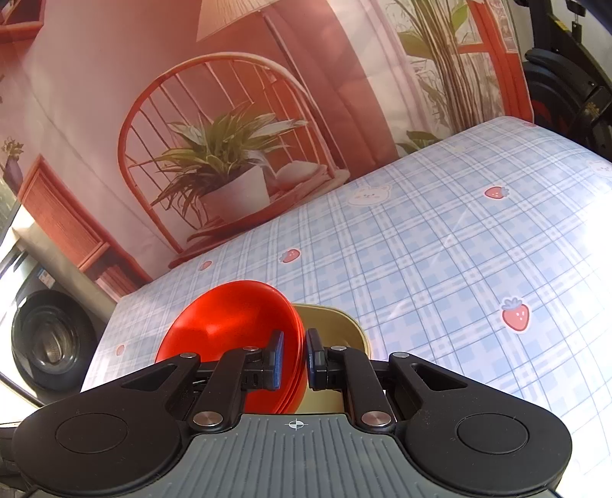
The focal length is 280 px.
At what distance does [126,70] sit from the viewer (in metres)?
0.365

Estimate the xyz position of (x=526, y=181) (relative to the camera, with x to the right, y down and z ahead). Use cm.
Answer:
(27.8, -10.1, 24.3)

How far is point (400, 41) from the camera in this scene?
1.222 feet

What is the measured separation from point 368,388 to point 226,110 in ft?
1.680

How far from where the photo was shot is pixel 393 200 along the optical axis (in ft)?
1.143

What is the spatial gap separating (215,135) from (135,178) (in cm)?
19.8

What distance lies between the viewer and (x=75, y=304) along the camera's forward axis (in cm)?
112.4

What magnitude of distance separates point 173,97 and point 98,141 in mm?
194

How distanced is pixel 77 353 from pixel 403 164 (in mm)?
1499

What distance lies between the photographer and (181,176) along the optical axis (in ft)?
1.719

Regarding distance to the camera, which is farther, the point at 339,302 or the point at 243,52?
the point at 243,52

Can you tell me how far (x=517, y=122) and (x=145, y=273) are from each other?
87.8 centimetres

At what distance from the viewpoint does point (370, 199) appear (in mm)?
375

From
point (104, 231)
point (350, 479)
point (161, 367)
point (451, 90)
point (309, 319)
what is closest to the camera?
point (350, 479)

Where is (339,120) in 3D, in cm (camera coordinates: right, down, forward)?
(8.8, -27.7, 48.7)

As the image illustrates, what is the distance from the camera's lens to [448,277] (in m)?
0.232

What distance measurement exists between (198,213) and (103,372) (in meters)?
0.382

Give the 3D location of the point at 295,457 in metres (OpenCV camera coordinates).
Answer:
(0.000, 0.036, 0.046)

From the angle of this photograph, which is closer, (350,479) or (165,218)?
(350,479)

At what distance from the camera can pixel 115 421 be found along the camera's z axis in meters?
0.049

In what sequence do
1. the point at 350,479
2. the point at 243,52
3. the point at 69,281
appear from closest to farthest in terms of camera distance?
the point at 350,479 → the point at 243,52 → the point at 69,281

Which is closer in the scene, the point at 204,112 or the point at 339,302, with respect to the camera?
the point at 339,302

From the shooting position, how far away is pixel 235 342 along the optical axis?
0.190 metres
